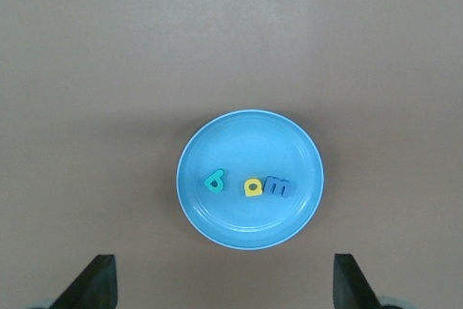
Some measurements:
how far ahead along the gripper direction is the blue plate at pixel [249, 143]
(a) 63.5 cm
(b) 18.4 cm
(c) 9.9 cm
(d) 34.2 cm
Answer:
d
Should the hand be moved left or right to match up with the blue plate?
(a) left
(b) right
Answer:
b
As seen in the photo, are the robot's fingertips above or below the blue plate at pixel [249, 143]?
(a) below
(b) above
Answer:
a
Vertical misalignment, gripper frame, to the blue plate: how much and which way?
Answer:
up: 0.5 cm
